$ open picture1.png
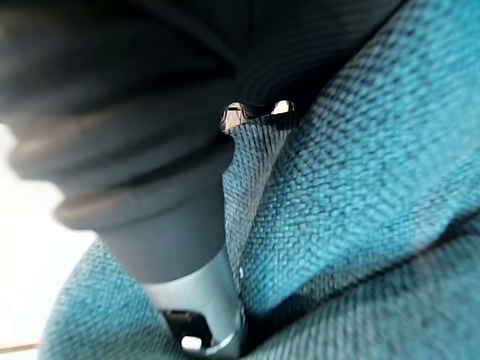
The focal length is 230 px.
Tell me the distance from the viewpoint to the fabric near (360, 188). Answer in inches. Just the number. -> 2.5
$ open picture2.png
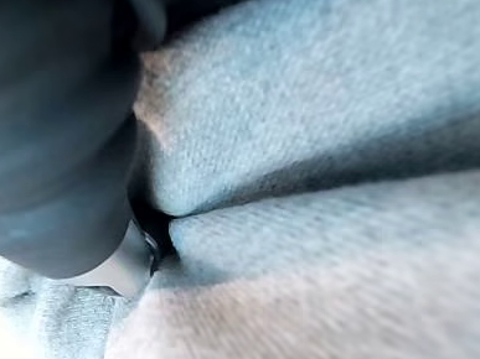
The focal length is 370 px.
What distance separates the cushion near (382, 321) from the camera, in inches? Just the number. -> 2.5
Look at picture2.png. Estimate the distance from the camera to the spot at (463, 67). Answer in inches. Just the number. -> 2.9
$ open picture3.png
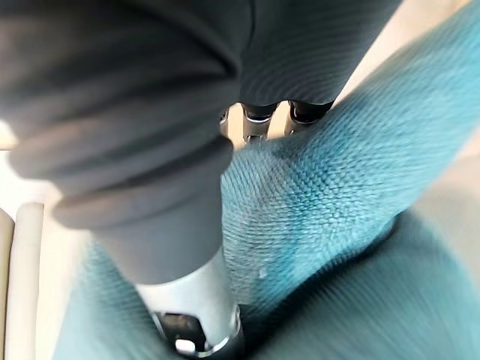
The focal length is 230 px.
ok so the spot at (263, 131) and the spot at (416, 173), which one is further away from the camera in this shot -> spot at (263, 131)
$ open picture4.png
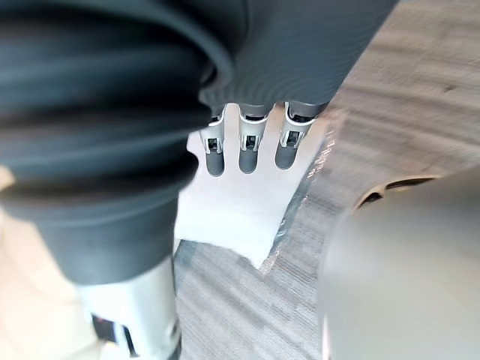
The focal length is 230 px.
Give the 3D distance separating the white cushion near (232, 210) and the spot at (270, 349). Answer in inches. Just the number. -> 17.6
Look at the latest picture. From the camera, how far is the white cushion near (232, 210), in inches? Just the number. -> 20.5
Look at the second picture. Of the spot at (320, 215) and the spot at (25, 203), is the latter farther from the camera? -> nope
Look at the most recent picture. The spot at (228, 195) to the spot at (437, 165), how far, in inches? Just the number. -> 17.2
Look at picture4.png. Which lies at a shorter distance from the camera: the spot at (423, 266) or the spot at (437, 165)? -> spot at (423, 266)
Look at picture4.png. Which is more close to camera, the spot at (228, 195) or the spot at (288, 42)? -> spot at (288, 42)
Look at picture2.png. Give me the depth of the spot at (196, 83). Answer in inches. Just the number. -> 2.9
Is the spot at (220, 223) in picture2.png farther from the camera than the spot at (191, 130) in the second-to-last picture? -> yep
